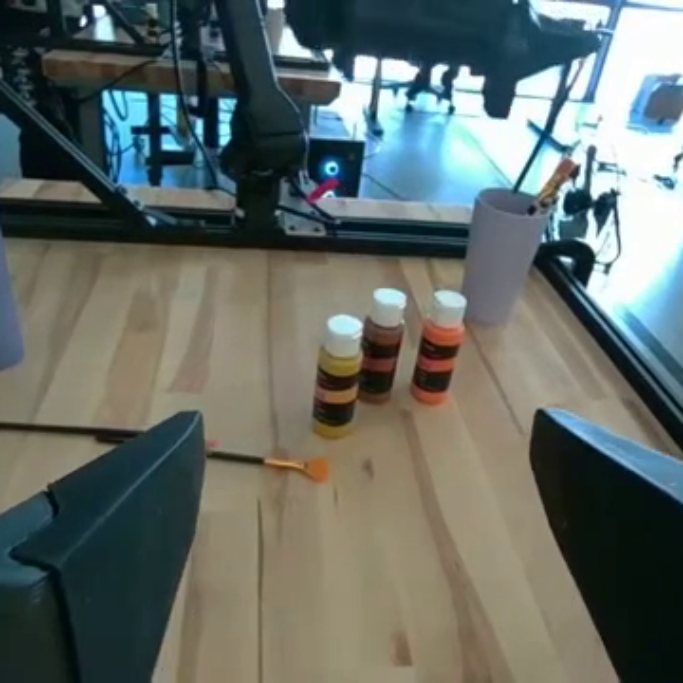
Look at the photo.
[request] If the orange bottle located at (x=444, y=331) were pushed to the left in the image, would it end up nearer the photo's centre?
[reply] yes
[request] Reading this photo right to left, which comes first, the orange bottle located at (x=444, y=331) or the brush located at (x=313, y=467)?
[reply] the orange bottle
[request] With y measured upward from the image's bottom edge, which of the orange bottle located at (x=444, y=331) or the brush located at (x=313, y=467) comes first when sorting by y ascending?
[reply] the brush
